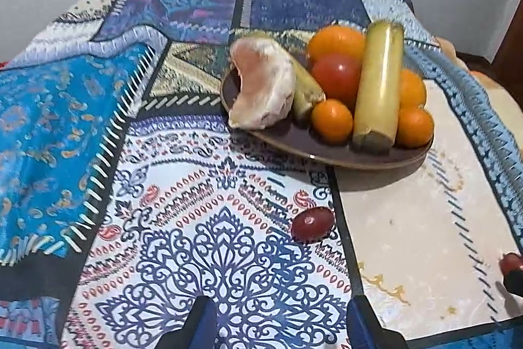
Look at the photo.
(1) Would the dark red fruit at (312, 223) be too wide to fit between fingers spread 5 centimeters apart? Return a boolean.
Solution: false
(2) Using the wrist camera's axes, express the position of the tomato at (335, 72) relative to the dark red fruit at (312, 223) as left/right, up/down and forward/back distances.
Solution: 2.5 centimeters right, 12.3 centimeters up and 4.5 centimeters forward
